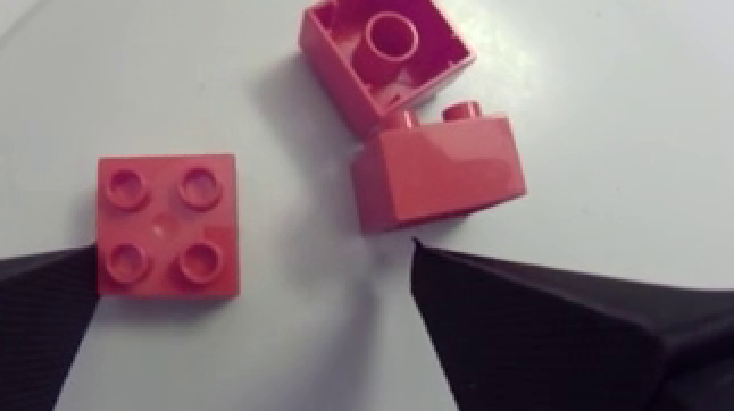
Query: please estimate depth for the spot at (244, 164)
A: 0.129 m B: 0.068 m
Result: A
Query: Please report the distance between the lens and the tipped red brick near (439, 169).
A: 0.052 m B: 0.223 m C: 0.108 m D: 0.462 m
Result: C
Query: How far is the spot at (196, 28) located from the tipped red brick near (439, 169)?
A: 0.126 m B: 0.078 m
Result: B
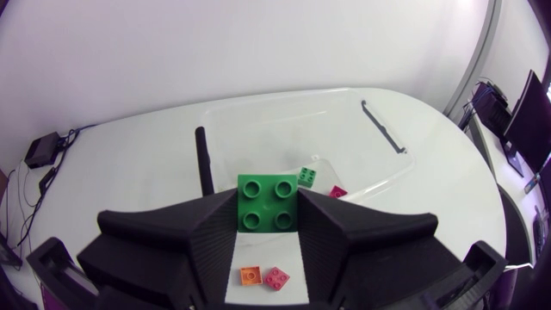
Query: please estimate depth for the green duplo brick near (268, 204)
A: 0.099 m B: 0.051 m
Result: A
Query: Please report the distance between the lens and the spot at (238, 265).
A: 0.146 m B: 0.280 m
Result: B
Query: How far is the spot at (233, 91) located from the green duplo brick near (268, 204)?
A: 0.831 m B: 0.529 m
Result: B
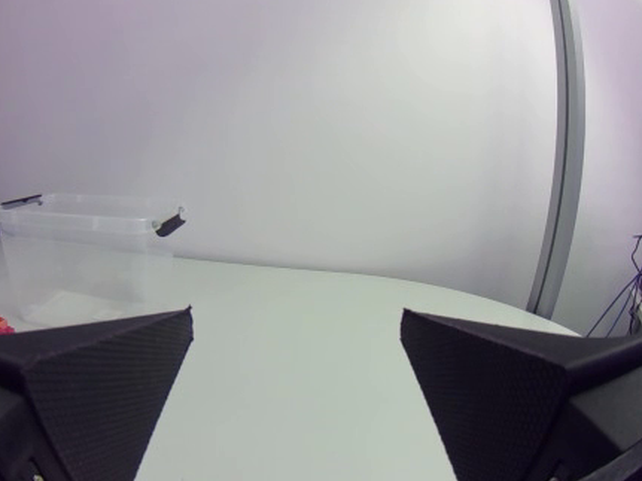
Query: please estimate depth for the spot at (353, 225)
A: 0.806 m B: 0.526 m
Result: A
Query: Please report the distance between the lens and the container near (82, 241).
A: 0.335 m B: 0.164 m
Result: A
Query: How far is the spot at (315, 212) located from the container near (82, 241)?
A: 0.259 m B: 0.536 m C: 0.125 m D: 1.113 m
Result: B
